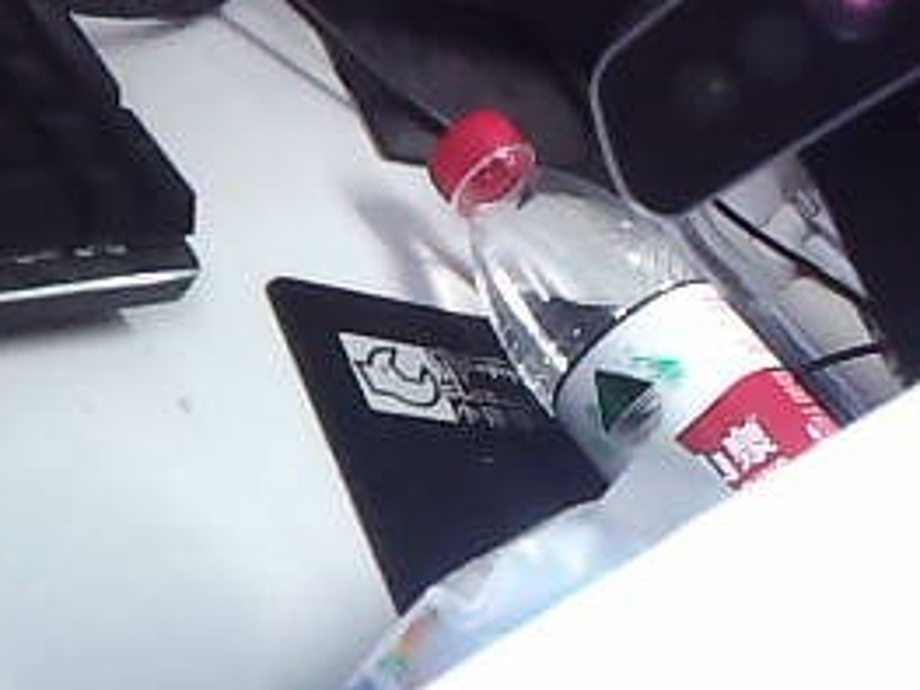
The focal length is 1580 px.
- In a horizontally flipped copy of this image, which side of the bottle near <620, 334> would the red cap near <480, 159> be on, left or right?
- Right
- Tapping the bottle near <620, 334> on its left side as the camera sees it: will that move the bottle near <620, 334> away from the red cap near <480, 159>?
- Yes
